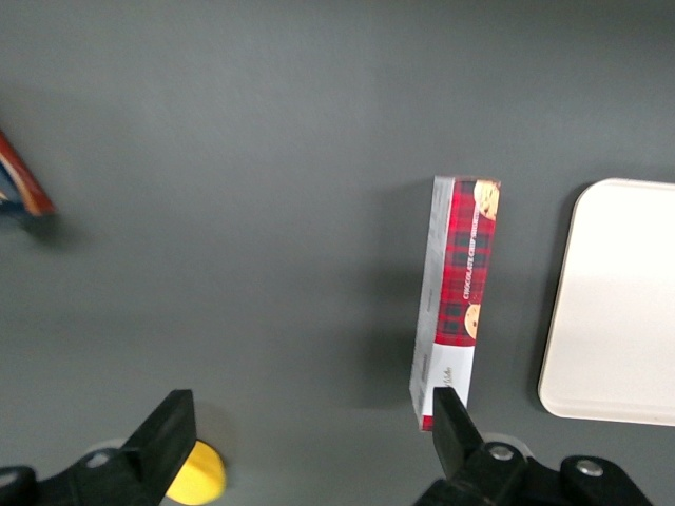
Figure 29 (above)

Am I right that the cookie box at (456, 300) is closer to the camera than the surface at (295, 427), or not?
Yes

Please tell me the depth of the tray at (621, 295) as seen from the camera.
45 centimeters

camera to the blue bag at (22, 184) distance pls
39 centimeters

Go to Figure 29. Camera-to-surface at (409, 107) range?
41 centimeters

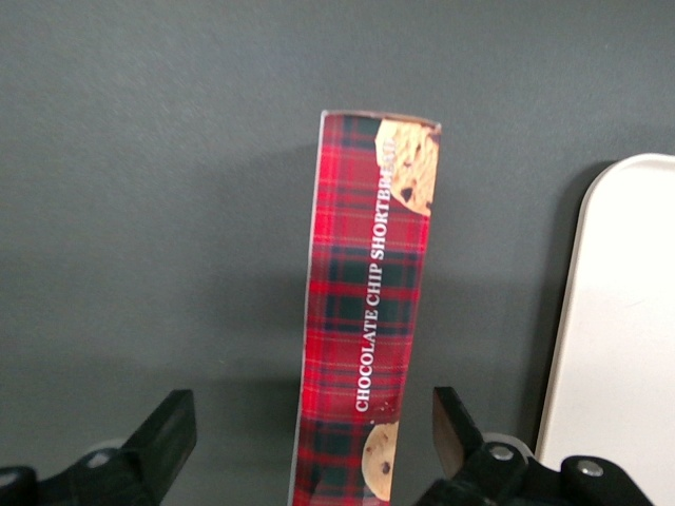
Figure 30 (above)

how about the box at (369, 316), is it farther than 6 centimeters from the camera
Yes

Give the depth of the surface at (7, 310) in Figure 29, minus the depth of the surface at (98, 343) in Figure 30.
23 centimeters

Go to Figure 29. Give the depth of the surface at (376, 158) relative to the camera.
42 centimeters

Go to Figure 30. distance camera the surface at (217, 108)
20 centimeters

